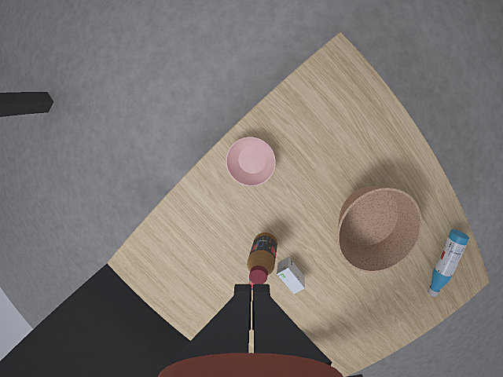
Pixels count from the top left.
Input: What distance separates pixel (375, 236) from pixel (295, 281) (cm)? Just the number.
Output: 18
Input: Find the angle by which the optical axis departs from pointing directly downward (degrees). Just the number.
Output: 18
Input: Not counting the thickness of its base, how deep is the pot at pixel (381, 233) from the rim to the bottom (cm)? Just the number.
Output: 7
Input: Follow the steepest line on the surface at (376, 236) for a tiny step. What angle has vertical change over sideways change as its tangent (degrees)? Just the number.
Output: 0
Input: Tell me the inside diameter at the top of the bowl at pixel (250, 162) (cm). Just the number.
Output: 8
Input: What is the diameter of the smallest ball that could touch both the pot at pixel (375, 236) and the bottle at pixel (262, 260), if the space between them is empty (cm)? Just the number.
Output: 11
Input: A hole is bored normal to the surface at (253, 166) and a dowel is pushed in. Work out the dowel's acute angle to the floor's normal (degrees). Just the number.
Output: 0
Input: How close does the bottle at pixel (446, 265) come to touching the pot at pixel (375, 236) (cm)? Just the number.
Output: 13
